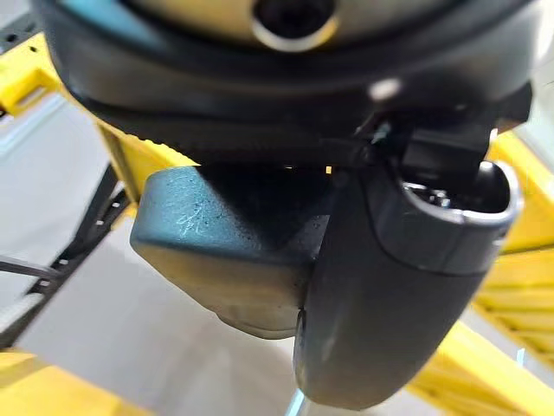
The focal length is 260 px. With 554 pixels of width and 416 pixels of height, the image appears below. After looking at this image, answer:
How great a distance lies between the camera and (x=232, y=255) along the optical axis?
83 mm

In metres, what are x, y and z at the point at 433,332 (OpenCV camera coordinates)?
(0.039, 0.031, 0.071)

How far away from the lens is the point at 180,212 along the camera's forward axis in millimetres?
86

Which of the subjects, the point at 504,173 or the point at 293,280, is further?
the point at 293,280

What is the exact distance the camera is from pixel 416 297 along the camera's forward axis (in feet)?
0.215

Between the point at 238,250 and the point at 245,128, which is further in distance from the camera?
the point at 238,250

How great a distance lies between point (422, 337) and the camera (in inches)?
2.86

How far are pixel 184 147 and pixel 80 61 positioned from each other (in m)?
0.026

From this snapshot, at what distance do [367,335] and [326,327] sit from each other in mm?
12

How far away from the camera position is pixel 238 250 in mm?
83

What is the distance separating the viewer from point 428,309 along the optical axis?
6.7cm

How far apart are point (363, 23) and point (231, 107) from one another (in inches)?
1.09

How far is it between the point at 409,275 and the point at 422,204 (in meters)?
0.018

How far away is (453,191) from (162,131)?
0.225ft

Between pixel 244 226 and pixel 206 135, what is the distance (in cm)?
3.2

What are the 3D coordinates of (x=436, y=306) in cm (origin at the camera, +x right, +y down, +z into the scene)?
(3.7, 2.2, 6.6)

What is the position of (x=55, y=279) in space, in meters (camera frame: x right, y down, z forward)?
(-0.512, 0.132, 0.574)

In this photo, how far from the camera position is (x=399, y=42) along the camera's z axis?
0.044 meters

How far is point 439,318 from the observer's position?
0.068 metres

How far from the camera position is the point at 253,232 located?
0.275 feet
